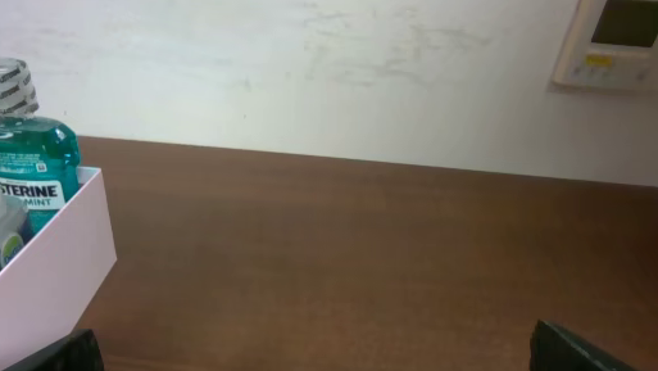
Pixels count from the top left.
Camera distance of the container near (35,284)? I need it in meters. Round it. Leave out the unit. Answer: 0.24
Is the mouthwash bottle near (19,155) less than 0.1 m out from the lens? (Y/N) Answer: N.
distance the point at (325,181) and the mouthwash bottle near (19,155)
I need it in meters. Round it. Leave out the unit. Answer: 0.35
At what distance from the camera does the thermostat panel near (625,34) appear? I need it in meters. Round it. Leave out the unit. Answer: 0.56
